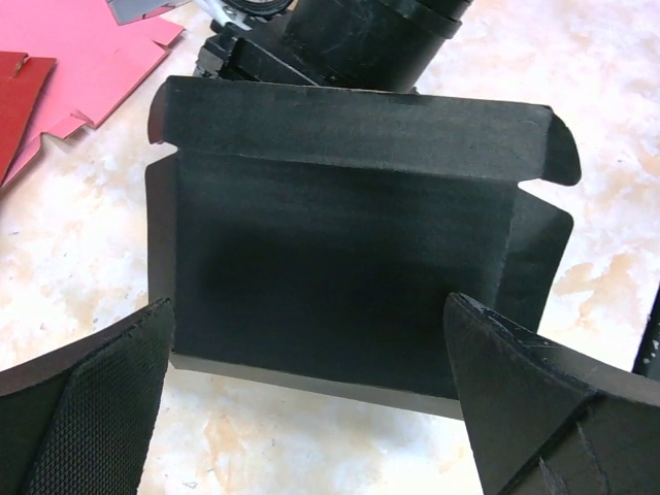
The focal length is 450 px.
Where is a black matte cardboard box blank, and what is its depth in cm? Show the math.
Position in the image: (341, 208)
Endpoints: (150, 232), (556, 265)
Span in pixels = sqrt((556 - 150)**2 + (265 - 232)**2) = 407 px
Real span ~ 14.7 cm
Depth = focal length * real span / span in pixels = 450 * 14.7 / 407 = 16.3 cm
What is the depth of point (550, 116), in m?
0.134
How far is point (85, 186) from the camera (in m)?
0.293
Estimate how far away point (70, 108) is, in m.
0.313
